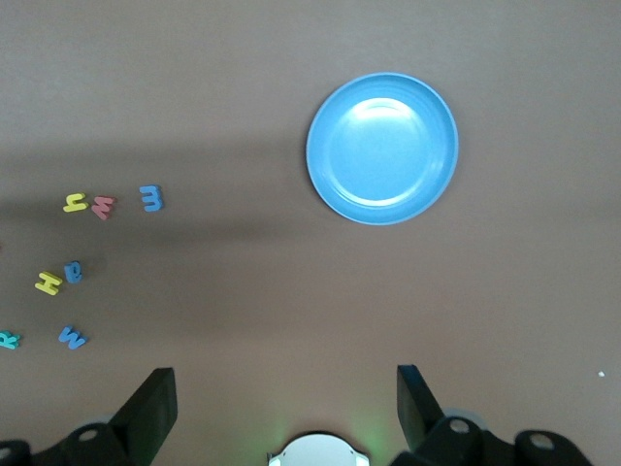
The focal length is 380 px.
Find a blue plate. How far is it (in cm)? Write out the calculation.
Location: (383, 149)
Edges: (306, 149), (458, 149)
Span in the image = 458 - 306 = 152 px
Physical span ~ 19.7 cm
Depth = focal length * physical span / span in the image = 380 * 19.7 / 152 = 49.2 cm
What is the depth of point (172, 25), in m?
0.461
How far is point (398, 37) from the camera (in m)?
0.464
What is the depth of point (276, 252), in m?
0.562
